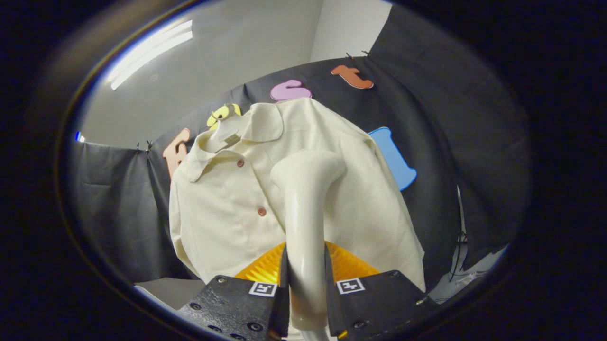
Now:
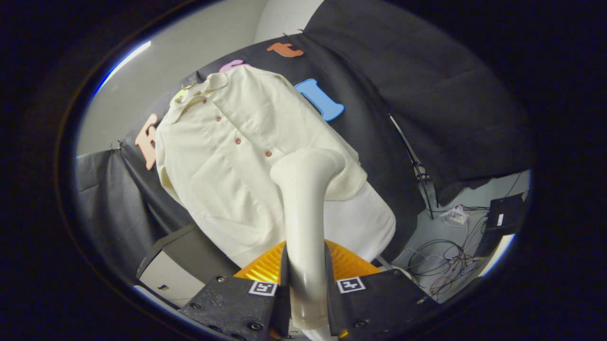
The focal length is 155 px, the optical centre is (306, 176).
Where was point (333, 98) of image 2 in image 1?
[406, 159]
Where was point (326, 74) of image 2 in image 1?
[399, 121]
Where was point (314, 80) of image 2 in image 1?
[387, 130]
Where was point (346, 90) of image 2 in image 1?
[422, 148]
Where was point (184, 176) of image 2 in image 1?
[204, 267]
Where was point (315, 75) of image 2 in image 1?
[387, 119]
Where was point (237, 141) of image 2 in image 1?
hidden
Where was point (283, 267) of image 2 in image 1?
on the gripper
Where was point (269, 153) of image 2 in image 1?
hidden
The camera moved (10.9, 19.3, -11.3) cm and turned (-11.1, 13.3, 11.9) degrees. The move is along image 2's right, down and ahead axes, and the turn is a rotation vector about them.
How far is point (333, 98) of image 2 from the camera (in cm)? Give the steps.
Same point in image 1: (406, 159)
Lens distortion: too large to triangulate
Depth ≈ 72.2 cm
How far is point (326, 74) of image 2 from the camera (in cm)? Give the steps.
Same point in image 1: (399, 121)
Lens distortion: too large to triangulate
Depth ≈ 71.9 cm
